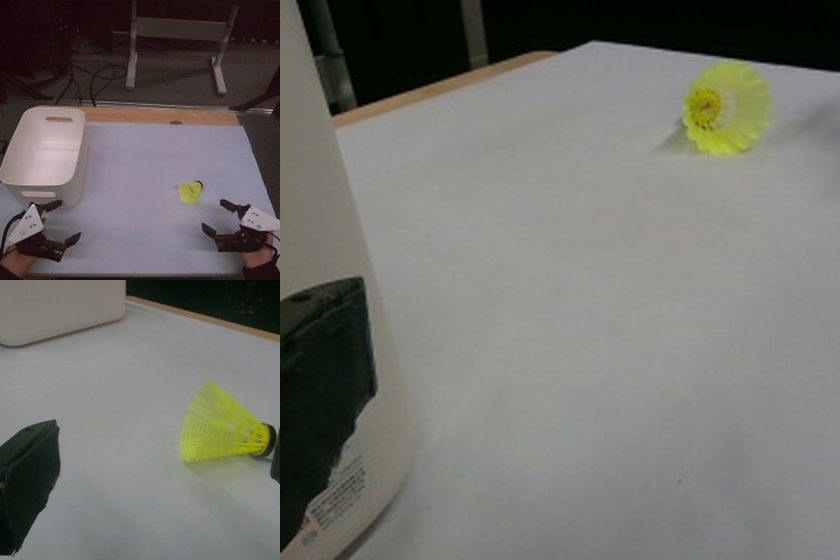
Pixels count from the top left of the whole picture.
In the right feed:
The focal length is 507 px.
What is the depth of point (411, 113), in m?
0.464
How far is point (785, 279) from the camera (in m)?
0.252
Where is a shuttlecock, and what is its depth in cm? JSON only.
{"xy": [724, 108], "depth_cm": 37.5}
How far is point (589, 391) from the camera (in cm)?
19.5
